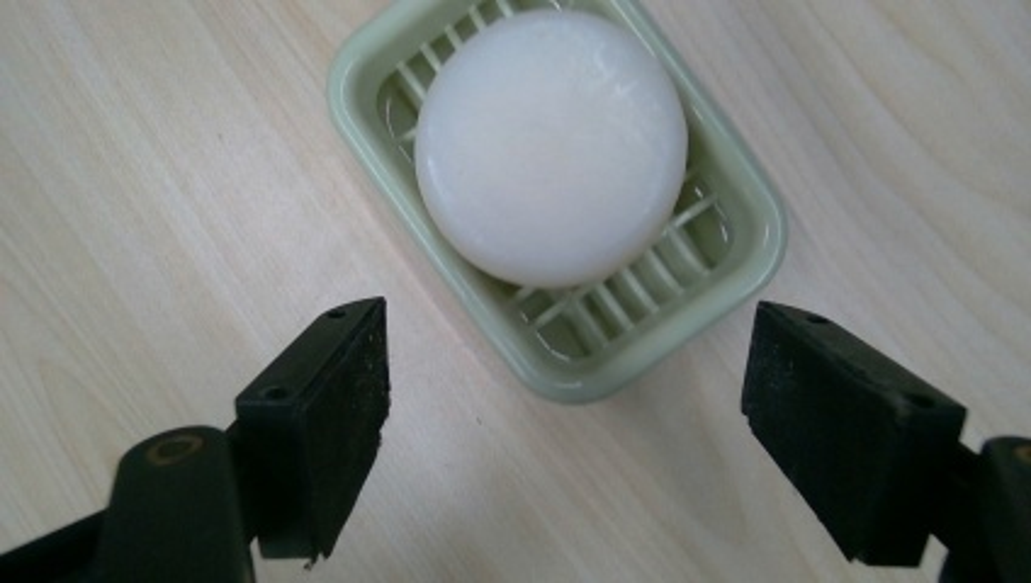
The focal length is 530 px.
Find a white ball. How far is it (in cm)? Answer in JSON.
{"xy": [553, 129], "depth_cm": 11.8}
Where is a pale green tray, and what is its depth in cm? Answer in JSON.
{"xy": [582, 336], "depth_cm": 15.8}
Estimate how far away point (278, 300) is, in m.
0.180
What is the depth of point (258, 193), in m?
0.179
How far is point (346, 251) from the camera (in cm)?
17.8
